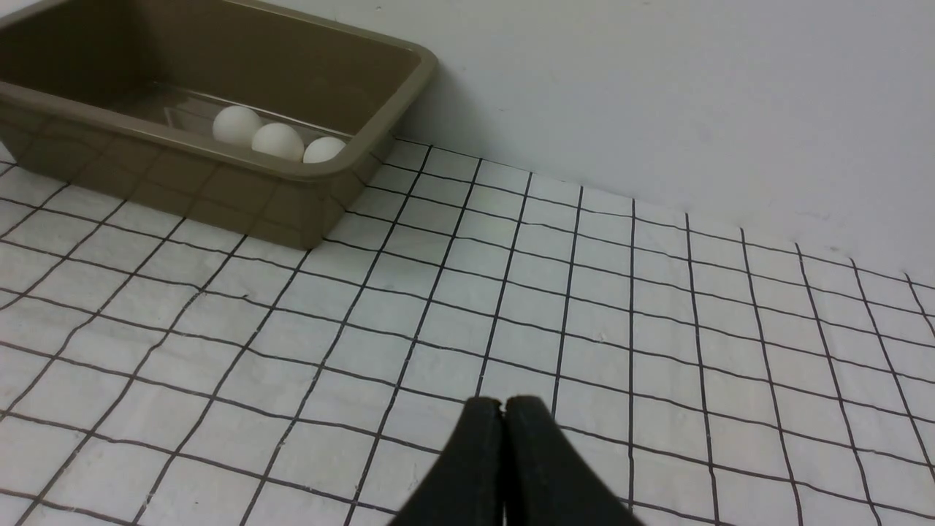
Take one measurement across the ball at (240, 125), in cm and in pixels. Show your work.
Physical size ≈ 3.4 cm
Edges: (214, 119), (257, 130)
Apparent size = sqrt((257 - 214)^2 + (130 - 119)^2) = 44 px
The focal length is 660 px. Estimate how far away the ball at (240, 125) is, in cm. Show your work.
Depth = focal length * physical size / apparent size = 660 * 3.4 / 44 = 51.0 cm
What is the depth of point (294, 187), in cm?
42.5
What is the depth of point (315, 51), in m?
0.569
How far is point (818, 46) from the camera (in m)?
0.483
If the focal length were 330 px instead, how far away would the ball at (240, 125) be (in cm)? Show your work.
Depth = focal length * physical size / apparent size = 330 * 3.4 / 44 = 25.5 cm
